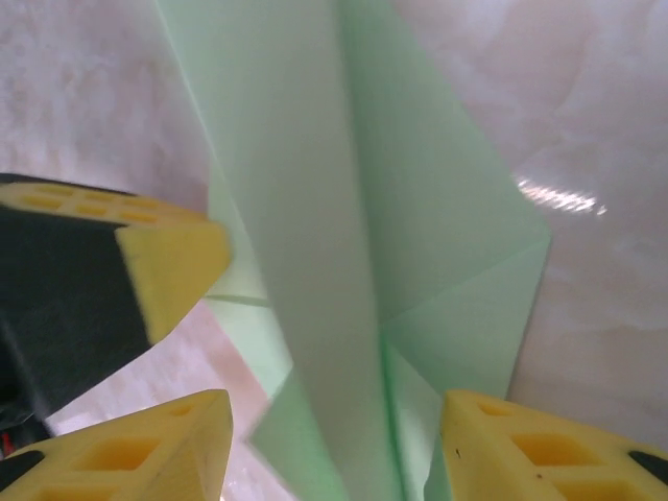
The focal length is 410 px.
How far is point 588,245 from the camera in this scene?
8.6 centimetres

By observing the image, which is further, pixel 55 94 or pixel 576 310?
pixel 55 94

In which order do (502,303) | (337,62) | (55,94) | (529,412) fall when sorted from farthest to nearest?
(55,94) > (337,62) > (502,303) > (529,412)

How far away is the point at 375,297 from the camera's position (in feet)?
0.392

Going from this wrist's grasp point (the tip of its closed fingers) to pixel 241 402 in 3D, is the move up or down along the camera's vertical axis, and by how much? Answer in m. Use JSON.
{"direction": "down", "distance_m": 0.023}

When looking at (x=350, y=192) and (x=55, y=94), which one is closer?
(x=350, y=192)

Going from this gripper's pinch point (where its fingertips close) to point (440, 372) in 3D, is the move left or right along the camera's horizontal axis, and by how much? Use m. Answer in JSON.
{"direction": "right", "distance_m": 0.028}

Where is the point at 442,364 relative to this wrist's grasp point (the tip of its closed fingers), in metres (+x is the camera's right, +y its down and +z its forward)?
(0.028, -0.006, 0.016)

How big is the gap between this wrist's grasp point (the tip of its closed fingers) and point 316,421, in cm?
4.7

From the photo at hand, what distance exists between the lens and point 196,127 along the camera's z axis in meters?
0.162

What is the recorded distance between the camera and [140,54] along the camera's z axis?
0.182m

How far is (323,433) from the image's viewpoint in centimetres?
13.5

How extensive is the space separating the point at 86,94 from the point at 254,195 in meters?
0.145

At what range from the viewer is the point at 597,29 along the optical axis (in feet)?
0.267

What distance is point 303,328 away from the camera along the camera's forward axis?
136 millimetres

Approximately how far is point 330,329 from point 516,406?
0.063 meters

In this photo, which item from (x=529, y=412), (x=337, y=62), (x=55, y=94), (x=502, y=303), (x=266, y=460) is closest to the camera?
(x=529, y=412)

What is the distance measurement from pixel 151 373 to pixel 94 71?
15.8cm

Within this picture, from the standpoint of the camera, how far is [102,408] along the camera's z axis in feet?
0.814

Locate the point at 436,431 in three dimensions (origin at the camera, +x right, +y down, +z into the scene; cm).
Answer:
(2.8, 4.8, 11.2)

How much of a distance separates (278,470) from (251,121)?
127mm

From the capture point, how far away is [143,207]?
0.447 feet

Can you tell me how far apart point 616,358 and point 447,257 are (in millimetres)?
42

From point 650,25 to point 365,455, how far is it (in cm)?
12.7

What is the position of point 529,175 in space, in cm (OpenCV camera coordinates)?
(4.4, -1.8, 9.1)

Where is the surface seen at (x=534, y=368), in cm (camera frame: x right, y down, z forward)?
(4.7, 2.6, 9.5)

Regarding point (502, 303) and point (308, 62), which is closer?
point (502, 303)
